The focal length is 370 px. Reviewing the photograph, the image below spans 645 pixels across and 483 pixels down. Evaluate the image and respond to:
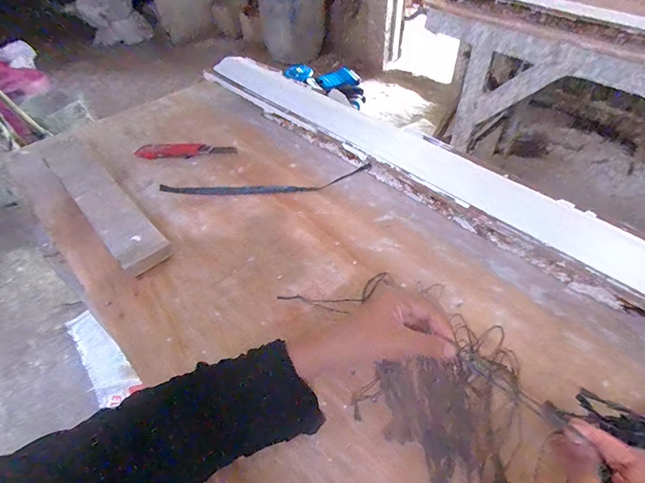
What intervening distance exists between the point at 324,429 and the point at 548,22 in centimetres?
129.4

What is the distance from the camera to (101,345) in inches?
51.85

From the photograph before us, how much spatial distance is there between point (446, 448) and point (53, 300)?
1.523 meters

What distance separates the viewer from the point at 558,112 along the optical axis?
1924 mm

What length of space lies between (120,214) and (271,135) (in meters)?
0.332

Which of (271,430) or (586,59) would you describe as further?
(586,59)

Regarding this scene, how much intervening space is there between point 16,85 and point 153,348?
2.425 m

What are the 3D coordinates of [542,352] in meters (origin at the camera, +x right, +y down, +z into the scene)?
(0.249, 0.125, 0.421)

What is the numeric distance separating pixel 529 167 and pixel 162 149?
1951 mm

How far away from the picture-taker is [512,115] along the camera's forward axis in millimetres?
1826

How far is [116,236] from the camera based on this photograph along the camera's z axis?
51.7 centimetres

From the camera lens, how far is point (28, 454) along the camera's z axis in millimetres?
279

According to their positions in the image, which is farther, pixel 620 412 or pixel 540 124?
pixel 540 124

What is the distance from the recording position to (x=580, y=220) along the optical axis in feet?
1.695

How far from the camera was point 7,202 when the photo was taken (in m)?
1.732

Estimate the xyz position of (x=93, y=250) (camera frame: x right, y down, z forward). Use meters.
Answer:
(-0.322, 0.012, 0.521)

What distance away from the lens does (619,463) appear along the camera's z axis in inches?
9.74

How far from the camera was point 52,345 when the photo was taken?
1.267m

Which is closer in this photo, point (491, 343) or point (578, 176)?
point (491, 343)

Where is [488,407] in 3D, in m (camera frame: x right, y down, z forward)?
(0.170, 0.171, 0.380)

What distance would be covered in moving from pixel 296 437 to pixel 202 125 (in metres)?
0.642

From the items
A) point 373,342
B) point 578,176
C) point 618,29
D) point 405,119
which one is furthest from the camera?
point 405,119

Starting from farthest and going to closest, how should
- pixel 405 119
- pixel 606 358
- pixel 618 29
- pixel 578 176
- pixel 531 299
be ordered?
1. pixel 405 119
2. pixel 578 176
3. pixel 618 29
4. pixel 531 299
5. pixel 606 358
